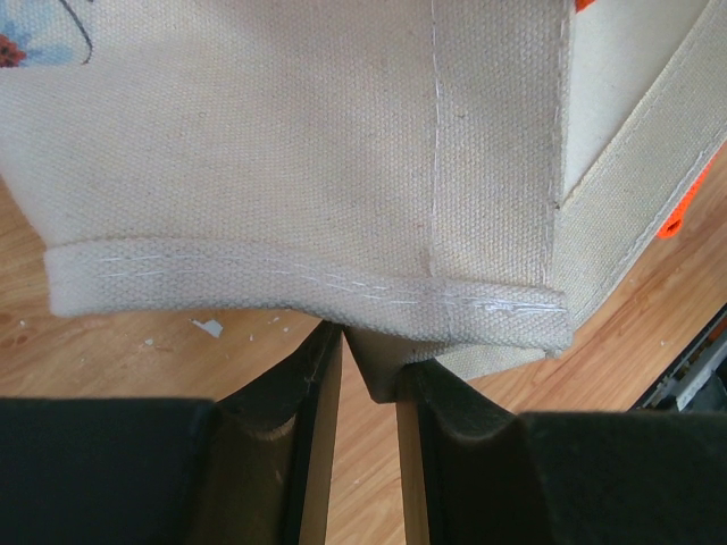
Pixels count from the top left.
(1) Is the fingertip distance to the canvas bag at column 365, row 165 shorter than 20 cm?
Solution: yep
